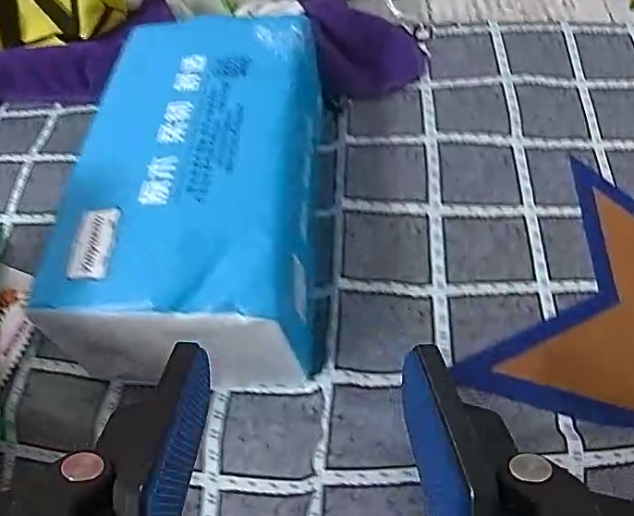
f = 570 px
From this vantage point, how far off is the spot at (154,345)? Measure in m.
about 0.179 meters
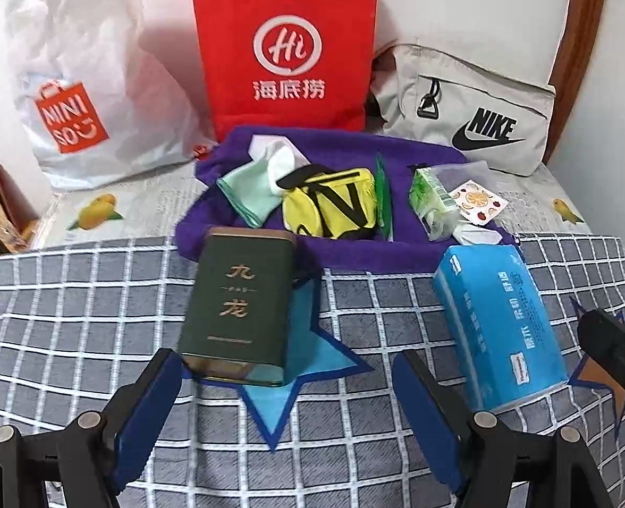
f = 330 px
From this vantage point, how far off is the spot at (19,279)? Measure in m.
about 0.279 meters
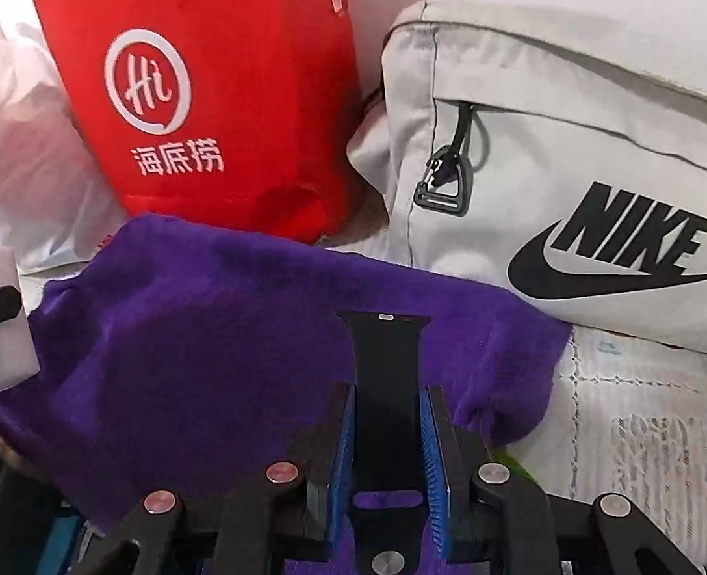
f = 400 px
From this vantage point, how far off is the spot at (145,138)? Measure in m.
about 0.267 meters
